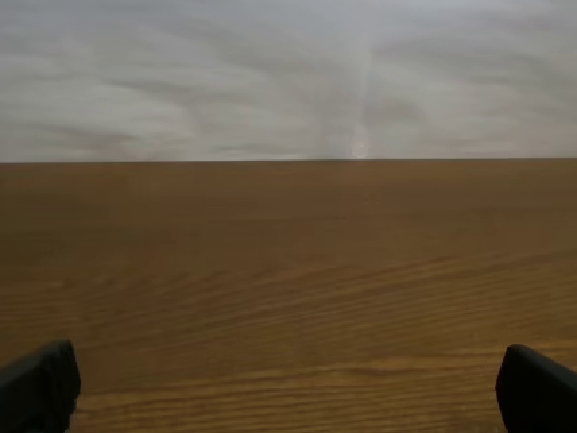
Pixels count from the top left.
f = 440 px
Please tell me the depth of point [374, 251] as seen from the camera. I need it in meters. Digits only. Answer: 0.462
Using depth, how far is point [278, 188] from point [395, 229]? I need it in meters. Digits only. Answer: 0.161
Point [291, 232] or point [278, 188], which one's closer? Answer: point [291, 232]
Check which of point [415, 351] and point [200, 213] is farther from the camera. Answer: point [200, 213]
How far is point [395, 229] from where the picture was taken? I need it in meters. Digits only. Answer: 0.505
